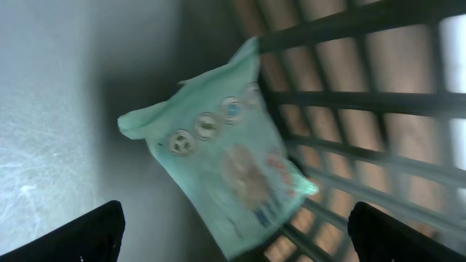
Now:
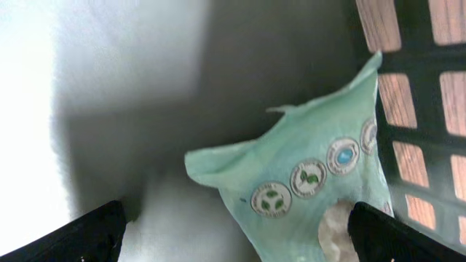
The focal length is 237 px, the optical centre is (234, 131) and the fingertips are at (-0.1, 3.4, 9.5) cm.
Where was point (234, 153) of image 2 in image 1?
[153, 111]
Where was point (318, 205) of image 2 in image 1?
[218, 145]
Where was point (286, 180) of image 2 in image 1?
[189, 128]
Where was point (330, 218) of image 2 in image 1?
[230, 156]
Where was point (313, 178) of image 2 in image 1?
[210, 126]
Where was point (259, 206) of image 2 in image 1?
[172, 148]
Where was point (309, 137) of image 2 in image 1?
[204, 98]
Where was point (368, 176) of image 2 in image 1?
[255, 125]
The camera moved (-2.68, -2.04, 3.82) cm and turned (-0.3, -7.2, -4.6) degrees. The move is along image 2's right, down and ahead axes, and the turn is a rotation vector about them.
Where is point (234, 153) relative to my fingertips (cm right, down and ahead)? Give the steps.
In image 1: (153, 111)
Lens distortion: small
With the camera's turn undone = (153, 111) rotated by (0.3, 7.2, 4.6) degrees = (187, 105)
Parallax in y = 105 - 153 = -48 px
Pixels from centre = 105 - 131 = -26 px
Depth = (focal length * move down - pixels from centre * move ahead) / parallax = (237 * (-2.04) - (-26) * 3.82) / (-48) = (-483.48 - (-99.32)) / (-48) = -384.16 / (-48) = 8.0 cm
Right of the camera = (x - centre x) * depth / focal length = (234 - 234) * 8.0 / 237 = 0.0 cm
Down from the camera = (y - centre y) * depth / focal length = (153 - 131) * 8.0 / 237 = 0.7 cm
Offset = (right, down, depth) - fingertips = (0.0, 0.7, 8.0) - (-0.1, 3.4, 9.5) = (0.1, -2.7, -1.5) cm
Between the fingers? no
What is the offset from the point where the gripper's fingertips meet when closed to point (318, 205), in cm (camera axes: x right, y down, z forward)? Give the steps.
In image 1: (218, 145)
Lens distortion: small
With the camera's turn undone = (218, 145) rotated by (0.3, 7.2, 4.6) degrees = (247, 144)
Parallax in x = 247 - 318 = -71 px
Pixels from centre = 247 - 234 = 13 px
Depth = (focal length * move right - pixels from centre * move ahead) / parallax = (237 * (-2.68) - 13 * 3.82) / (-71) = (-635.16 - 49.66) / (-71) = -684.82 / (-71) = 9.6 cm
Right of the camera = (x - centre x) * depth / focal length = (318 - 234) * 9.6 / 237 = 3.4 cm
Down from the camera = (y - centre y) * depth / focal length = (205 - 131) * 9.6 / 237 = 3.0 cm
Offset = (right, down, depth) - fingertips = (3.4, 3.0, 9.6) - (-0.1, 3.4, 9.5) = (3.5, -0.4, 0.1) cm
Between the fingers? maybe
